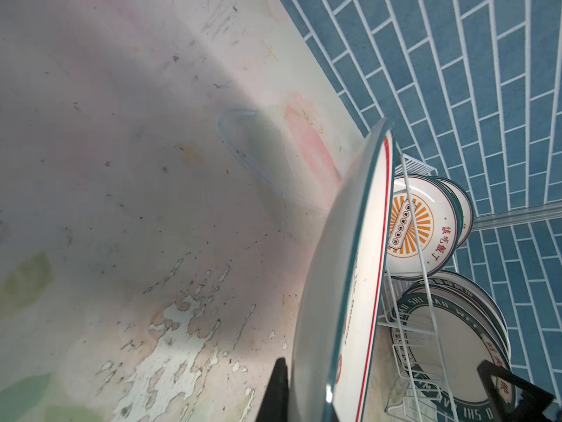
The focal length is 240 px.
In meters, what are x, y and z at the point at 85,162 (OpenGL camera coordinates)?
(-0.128, 0.029, -0.166)

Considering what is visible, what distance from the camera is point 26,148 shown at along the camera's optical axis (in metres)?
0.148

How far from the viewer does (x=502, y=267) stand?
26.83 inches

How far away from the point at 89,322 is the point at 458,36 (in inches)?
23.78

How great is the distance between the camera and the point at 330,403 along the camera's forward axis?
5.9 centimetres

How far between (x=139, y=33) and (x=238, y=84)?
0.100 m

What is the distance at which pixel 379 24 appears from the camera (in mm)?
427

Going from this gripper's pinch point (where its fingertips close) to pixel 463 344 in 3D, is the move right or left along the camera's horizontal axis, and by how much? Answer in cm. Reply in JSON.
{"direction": "right", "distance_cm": 28.9}

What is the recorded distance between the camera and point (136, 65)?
20.8 centimetres

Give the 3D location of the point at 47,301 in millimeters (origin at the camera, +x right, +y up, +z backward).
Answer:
(-130, -48, -136)

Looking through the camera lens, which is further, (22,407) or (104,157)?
(104,157)

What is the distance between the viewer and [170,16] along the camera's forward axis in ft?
0.799

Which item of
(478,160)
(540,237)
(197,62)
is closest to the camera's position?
(197,62)

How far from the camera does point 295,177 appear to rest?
33.4cm

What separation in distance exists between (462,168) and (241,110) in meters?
0.644

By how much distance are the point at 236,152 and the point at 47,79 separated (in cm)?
14.1

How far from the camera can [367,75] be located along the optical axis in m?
0.496

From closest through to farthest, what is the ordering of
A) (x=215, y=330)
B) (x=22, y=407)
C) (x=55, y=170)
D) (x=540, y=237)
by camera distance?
(x=22, y=407), (x=55, y=170), (x=215, y=330), (x=540, y=237)

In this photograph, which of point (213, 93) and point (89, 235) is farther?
point (213, 93)

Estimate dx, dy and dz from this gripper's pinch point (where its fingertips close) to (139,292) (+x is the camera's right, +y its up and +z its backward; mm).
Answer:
(-104, 4, -79)

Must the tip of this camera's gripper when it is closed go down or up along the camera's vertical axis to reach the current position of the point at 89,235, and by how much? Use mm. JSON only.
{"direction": "up", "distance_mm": 43}

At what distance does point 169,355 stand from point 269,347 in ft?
0.331

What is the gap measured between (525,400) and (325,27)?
0.570m

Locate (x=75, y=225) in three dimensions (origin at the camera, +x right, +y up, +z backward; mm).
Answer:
(-127, -9, -154)

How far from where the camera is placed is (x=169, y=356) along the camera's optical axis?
17.2cm

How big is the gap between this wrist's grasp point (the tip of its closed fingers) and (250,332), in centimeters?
14.9

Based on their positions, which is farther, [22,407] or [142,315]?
[142,315]
